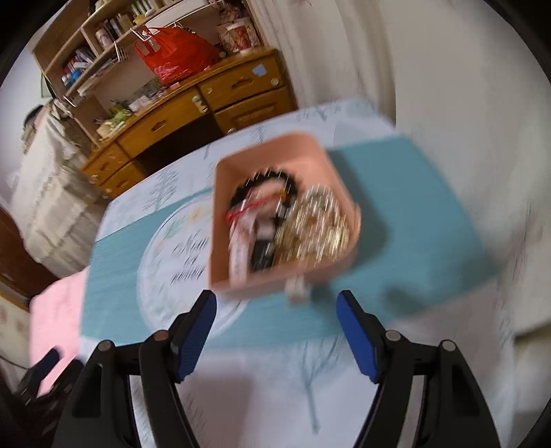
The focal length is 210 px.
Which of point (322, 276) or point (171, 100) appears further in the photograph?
point (171, 100)

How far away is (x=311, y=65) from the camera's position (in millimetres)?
412

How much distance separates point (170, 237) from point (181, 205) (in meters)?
0.056

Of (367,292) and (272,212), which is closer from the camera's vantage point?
(367,292)

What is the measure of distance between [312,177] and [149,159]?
109.6 centimetres

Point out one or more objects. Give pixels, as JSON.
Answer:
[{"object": "red string", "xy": [246, 206]}, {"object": "dark beaded bracelet", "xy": [265, 186]}]

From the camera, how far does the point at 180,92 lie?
0.654 m

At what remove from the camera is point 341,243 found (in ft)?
0.611

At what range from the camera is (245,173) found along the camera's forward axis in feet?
0.902

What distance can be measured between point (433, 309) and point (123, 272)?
420 millimetres

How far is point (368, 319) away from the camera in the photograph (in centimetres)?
8.3

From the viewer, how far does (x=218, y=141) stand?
1.234 feet

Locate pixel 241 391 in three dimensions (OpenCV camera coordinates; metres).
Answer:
(-0.032, 0.141, 0.154)

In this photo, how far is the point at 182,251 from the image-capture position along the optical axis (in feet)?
0.847

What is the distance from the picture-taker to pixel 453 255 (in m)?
0.152

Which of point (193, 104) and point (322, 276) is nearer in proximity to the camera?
point (322, 276)

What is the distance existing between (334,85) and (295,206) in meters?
0.468

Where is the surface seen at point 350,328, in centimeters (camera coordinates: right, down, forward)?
(3.5, 4.4, 8.9)
